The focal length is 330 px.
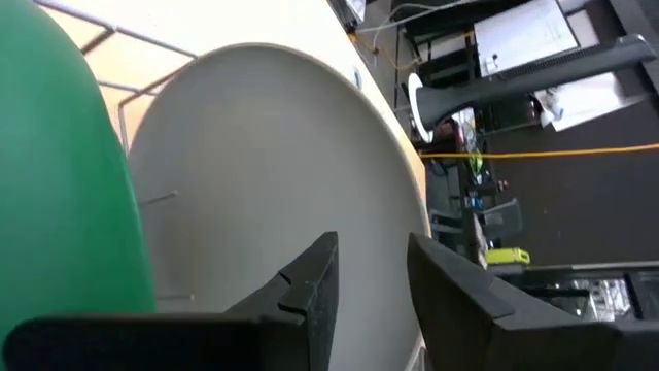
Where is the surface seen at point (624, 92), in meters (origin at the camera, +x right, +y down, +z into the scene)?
(2.750, -0.910, 3.104)

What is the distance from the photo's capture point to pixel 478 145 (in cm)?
240.9

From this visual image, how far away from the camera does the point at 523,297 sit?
63 mm

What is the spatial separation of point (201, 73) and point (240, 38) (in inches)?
13.07

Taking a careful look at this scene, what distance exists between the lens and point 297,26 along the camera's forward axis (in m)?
0.69

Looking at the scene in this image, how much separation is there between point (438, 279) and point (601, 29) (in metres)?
4.43

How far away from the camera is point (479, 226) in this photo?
2.03 metres

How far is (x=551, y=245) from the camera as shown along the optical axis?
2758 mm

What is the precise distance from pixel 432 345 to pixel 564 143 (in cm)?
375.6

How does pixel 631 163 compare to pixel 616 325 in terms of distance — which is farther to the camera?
pixel 631 163

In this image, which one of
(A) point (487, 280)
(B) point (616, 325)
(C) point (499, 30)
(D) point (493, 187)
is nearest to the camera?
(B) point (616, 325)

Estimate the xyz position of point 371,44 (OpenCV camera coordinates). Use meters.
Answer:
(0.373, -1.384, 3.193)

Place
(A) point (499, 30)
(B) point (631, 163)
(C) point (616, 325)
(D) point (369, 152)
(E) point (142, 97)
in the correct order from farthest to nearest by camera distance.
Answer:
1. (A) point (499, 30)
2. (B) point (631, 163)
3. (E) point (142, 97)
4. (D) point (369, 152)
5. (C) point (616, 325)

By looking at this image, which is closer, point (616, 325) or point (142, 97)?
point (616, 325)

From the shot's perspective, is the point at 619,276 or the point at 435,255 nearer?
the point at 435,255

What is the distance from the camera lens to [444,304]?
2.92 inches

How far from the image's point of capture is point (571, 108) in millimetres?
3285

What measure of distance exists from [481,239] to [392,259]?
6.553 feet

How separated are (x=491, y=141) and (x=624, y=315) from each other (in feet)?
6.05

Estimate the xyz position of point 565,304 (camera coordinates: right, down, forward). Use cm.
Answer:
(198.9, 98.4, 280.9)

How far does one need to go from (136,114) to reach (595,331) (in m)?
0.41

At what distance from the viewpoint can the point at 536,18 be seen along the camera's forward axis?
3.48 m

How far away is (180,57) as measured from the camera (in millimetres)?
415
